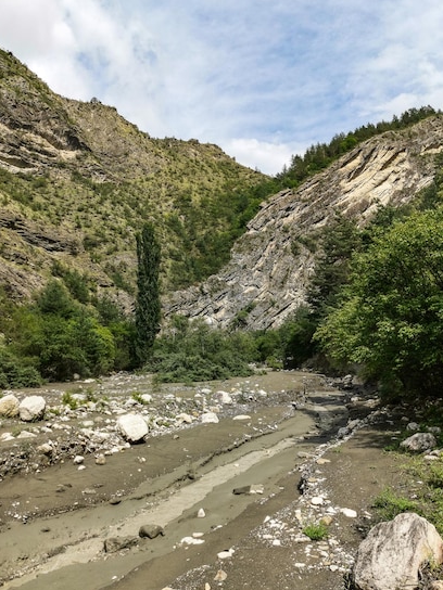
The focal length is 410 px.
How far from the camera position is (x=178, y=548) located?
7.48 meters

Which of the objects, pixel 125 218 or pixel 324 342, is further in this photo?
pixel 125 218

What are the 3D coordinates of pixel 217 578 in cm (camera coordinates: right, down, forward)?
(-5, 414, 586)

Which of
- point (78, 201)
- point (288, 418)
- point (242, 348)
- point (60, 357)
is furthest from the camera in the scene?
point (78, 201)

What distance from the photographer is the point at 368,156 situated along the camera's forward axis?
6190 centimetres

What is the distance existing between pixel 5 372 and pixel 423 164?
2232 inches

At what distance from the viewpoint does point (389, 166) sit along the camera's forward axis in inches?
2337

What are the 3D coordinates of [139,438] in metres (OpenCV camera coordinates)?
(-2.75, 4.84, 13.65)

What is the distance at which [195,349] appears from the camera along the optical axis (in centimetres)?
3425

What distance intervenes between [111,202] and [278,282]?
35216 millimetres

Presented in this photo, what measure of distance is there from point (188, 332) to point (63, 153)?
2246 inches

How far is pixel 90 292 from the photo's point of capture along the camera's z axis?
5472 cm

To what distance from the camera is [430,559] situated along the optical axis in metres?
4.91

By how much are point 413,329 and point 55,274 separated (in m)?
47.6

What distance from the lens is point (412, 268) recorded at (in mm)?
12958

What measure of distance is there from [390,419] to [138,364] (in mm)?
27331

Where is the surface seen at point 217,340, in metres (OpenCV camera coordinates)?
(-0.32, 4.05, 36.36)

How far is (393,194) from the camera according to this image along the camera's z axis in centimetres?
5637

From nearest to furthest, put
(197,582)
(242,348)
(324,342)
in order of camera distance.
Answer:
1. (197,582)
2. (324,342)
3. (242,348)

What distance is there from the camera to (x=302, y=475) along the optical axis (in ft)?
34.1

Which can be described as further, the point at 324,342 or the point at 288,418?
the point at 324,342

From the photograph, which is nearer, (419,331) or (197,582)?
(197,582)

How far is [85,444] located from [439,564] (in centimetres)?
1000
